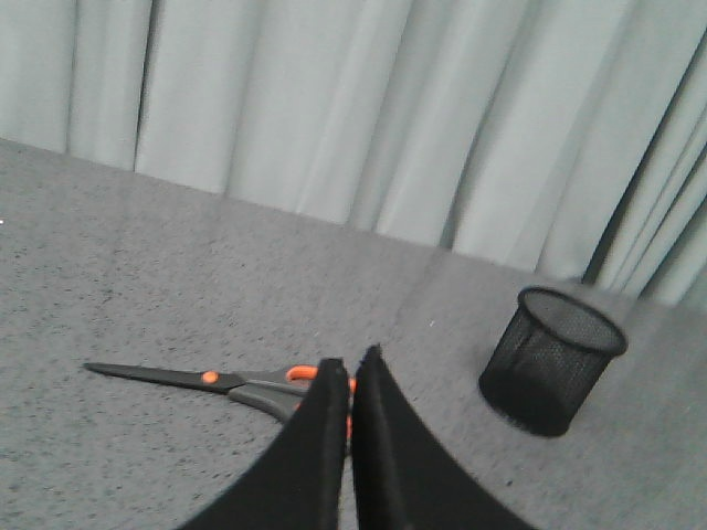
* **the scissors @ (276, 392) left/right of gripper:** left
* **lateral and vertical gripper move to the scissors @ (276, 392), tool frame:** 5 cm left / 16 cm down
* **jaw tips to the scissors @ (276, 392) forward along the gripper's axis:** 23 cm
